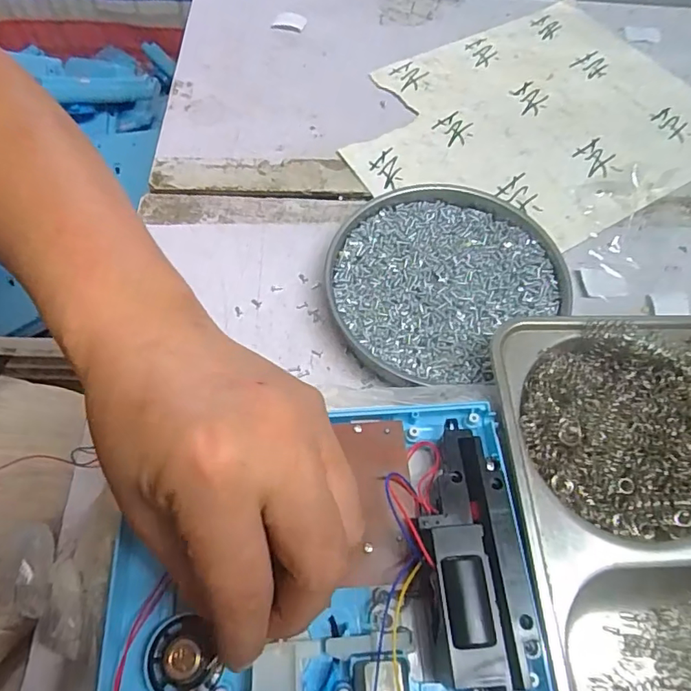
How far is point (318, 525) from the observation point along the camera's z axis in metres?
0.16

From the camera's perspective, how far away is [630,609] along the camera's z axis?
0.23m

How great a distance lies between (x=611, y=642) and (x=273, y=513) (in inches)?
6.74

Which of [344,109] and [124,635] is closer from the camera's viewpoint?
[124,635]

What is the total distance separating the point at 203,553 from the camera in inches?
5.80

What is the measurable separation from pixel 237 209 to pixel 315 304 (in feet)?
0.30

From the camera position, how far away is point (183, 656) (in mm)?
189

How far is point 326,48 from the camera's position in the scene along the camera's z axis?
0.42 metres

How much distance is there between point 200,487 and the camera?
0.15 metres

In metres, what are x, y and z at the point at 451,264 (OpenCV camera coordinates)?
(0.066, -0.050, 0.320)

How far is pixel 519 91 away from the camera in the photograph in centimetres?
40.1

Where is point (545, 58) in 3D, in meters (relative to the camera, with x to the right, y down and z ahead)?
(0.165, -0.236, 0.425)

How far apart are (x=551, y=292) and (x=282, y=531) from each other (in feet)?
0.70

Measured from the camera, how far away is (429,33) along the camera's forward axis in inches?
17.32

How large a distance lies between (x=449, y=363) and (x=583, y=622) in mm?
134

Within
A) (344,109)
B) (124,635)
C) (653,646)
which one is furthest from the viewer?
(344,109)

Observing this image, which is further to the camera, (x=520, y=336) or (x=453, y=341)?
(x=453, y=341)

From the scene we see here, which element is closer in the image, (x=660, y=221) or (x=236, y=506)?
(x=236, y=506)

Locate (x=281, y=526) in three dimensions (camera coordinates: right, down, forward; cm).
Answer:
(-2.0, 5.6, 16.1)

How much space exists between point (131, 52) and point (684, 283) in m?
1.14

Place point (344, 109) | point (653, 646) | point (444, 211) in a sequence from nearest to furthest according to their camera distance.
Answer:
point (653, 646) < point (444, 211) < point (344, 109)

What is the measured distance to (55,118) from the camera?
25.1 cm

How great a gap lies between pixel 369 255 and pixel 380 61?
8.12 inches
